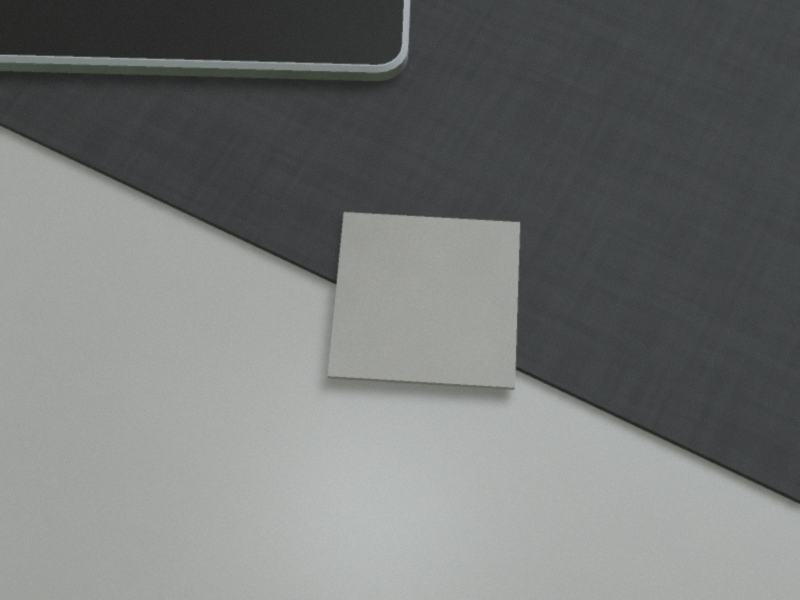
the tile located at (426, 301) z distance from camera = 38.6cm
viewer distance to the spot at (164, 19) = 42.5cm
the spot at (399, 290) distance to camera = 38.8cm
the spot at (394, 70) observed depth = 41.9cm
3D distance between the spot at (164, 19) and the tile located at (426, 301) = 13.7cm
the spot at (478, 286) depth from viewpoint = 38.9cm
the spot at (511, 230) depth value = 39.7cm
